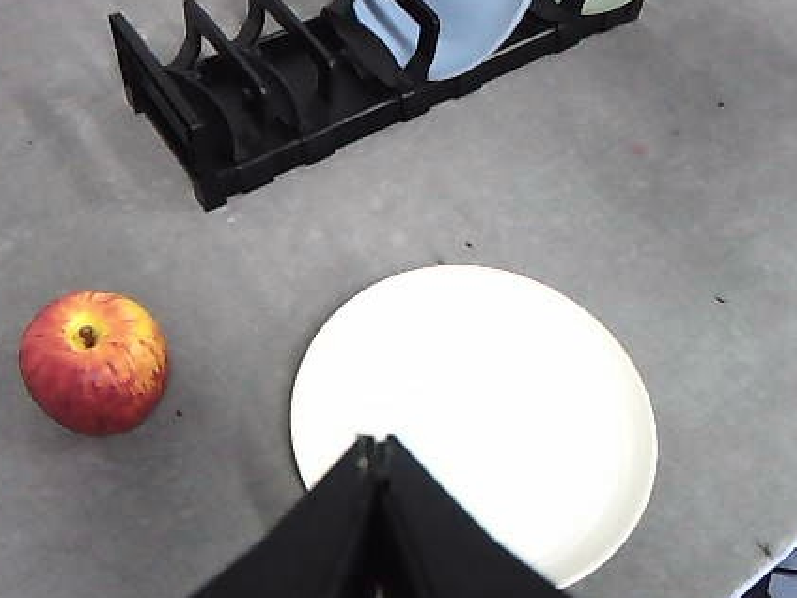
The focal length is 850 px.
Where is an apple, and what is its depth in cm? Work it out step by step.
Location: (93, 346)
Edges: (93, 292), (93, 435)
Span in the image = 435 − 292 = 143 px
True span ≈ 7.6 cm
Distance = focal length × true span ÷ span in the image = 850 × 7.6 ÷ 143 = 45.2 cm
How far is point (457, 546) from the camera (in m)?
0.094
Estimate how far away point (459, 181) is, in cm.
59.9
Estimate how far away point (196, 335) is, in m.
0.517
